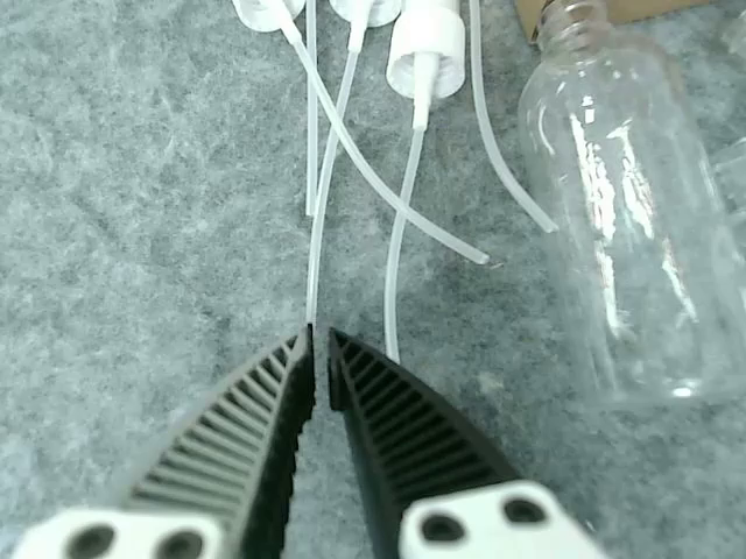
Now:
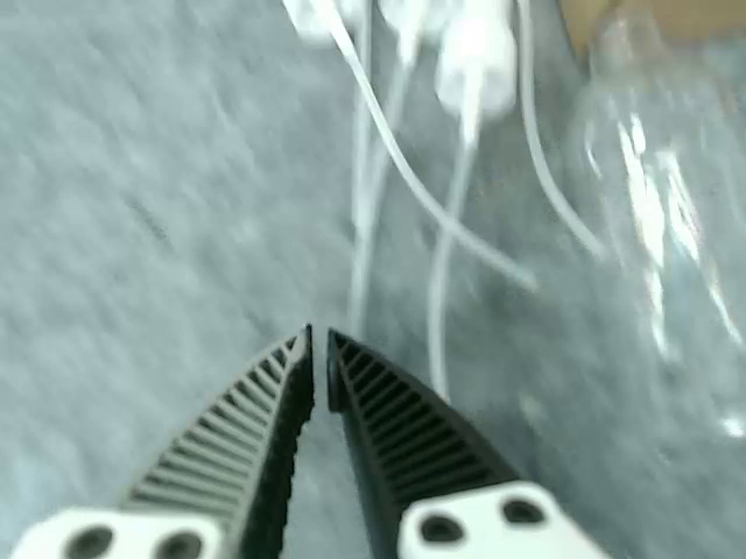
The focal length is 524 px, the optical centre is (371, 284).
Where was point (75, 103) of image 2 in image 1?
[23, 109]
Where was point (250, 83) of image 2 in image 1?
[198, 80]
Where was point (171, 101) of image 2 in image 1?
[120, 102]
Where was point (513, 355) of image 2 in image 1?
[471, 335]
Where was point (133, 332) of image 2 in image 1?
[92, 335]
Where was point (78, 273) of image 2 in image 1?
[34, 278]
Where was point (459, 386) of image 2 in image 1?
[416, 365]
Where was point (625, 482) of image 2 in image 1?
[584, 452]
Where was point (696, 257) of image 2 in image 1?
[649, 231]
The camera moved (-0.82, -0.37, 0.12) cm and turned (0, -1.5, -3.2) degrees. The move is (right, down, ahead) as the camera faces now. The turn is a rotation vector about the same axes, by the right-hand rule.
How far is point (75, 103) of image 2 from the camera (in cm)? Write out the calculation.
Match in image 1: (23, 109)
Lens distortion: small
With the camera's turn undone = (23, 109) rotated by (0, 1.5, 3.2) degrees = (52, 93)
Parallax in x = 52 − 75 = -23 px
Pixels from centre = 52 − 371 = -319 px
Depth = (focal length × move right − pixels from centre × move ahead) / parallax = (524 × (-0.82) − (-319) × 0.12) / (-23) = (-429.68 − (-38.28)) / (-23) = -391.4 / (-23) = 17.0 cm
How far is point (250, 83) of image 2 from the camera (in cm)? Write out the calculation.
Match in image 1: (198, 80)
Lens distortion: small
With the camera's turn undone = (198, 80) rotated by (0, 1.5, 3.2) degrees = (225, 73)
Parallax in x = 225 − 250 = -25 px
Pixels from centre = 225 − 371 = -146 px
Depth = (focal length × move right − pixels from centre × move ahead) / parallax = (524 × (-0.82) − (-146) × 0.12) / (-25) = (-429.68 − (-17.52)) / (-25) = -412.16 / (-25) = 16.5 cm
